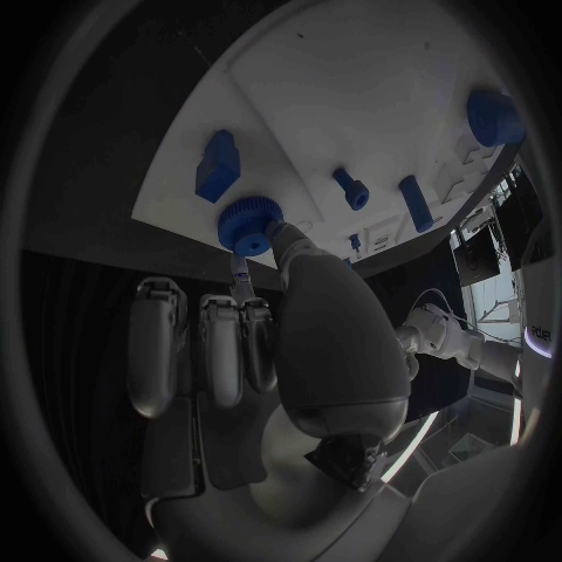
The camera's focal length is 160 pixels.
1. The surface at [165, 228] further away than the surface at [323, 159]?
Yes
2. The surface at [237, 206] further away than the surface at [254, 256]?
No
3. The surface at [200, 267] further away than the surface at [193, 168]?
Yes
4. How far is it from the surface at [200, 267] over to the surface at [165, 228] (cm)?
9.9 cm
5. Compute the depth of the surface at [223, 203] in camera coordinates. Answer in cm.
11.3 cm
6. what is distance between the surface at [323, 159] and the surface at [223, 203]
Answer in cm.
7.8 cm
